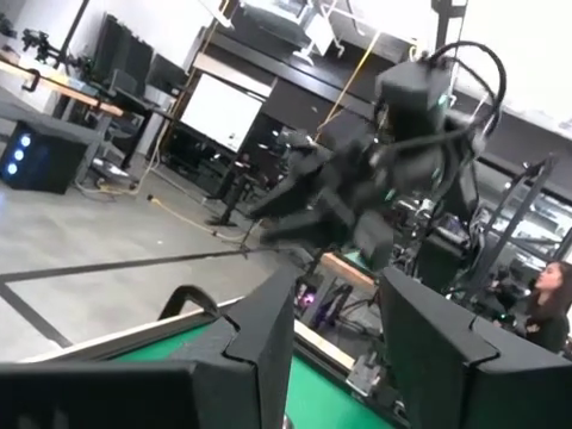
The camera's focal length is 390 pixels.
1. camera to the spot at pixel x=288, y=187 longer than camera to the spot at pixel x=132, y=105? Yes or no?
No
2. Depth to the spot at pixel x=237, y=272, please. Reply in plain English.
11.6 feet from the camera.
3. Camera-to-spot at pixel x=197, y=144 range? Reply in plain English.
The spot at pixel x=197, y=144 sits about 17.5 feet away.
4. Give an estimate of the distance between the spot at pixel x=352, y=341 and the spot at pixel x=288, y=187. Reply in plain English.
Approximately 8.9 feet.
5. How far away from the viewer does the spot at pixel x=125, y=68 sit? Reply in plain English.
Roughly 11.3 feet.
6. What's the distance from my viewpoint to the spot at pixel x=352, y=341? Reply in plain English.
9.4 feet from the camera.
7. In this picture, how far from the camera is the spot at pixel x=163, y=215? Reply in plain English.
Looks like 13.1 feet.
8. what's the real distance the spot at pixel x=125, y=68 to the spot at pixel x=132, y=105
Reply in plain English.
It comes to 1.0 feet.
